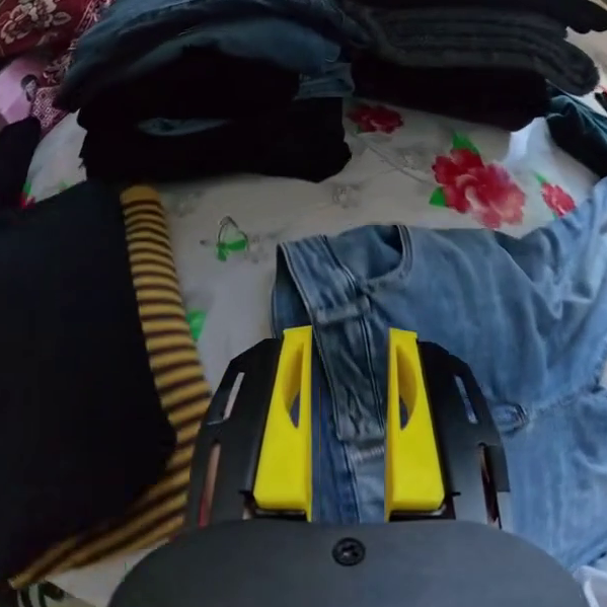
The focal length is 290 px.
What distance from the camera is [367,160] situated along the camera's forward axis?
0.32m

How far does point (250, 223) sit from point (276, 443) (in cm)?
25.9

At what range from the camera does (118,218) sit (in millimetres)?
193

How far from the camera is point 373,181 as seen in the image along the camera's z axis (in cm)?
30.8

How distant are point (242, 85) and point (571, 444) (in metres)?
0.51

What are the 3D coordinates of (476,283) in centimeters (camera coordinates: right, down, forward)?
(14.5, -2.0, 21.2)

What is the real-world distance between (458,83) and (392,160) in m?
0.14

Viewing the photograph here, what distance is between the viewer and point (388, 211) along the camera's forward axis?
0.968ft

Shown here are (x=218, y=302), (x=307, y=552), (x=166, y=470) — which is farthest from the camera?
(x=218, y=302)

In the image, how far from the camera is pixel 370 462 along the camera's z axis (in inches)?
8.04

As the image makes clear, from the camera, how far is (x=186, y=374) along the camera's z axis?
0.679ft

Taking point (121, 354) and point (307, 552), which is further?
point (121, 354)

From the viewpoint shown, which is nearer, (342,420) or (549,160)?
(342,420)

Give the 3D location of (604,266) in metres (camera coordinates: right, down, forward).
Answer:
(0.398, -0.065, 0.242)

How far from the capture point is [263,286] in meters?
0.27

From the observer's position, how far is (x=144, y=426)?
13.9 cm

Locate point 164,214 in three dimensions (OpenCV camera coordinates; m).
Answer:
(-0.161, -0.103, 0.306)

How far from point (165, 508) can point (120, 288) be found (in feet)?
0.50

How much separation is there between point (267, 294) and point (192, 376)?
10.2cm

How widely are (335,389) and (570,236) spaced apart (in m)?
0.36

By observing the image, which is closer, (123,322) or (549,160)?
(123,322)

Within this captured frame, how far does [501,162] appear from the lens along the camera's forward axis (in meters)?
0.32

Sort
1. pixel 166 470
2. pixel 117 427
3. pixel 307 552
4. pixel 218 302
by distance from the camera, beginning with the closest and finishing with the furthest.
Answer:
1. pixel 307 552
2. pixel 117 427
3. pixel 166 470
4. pixel 218 302
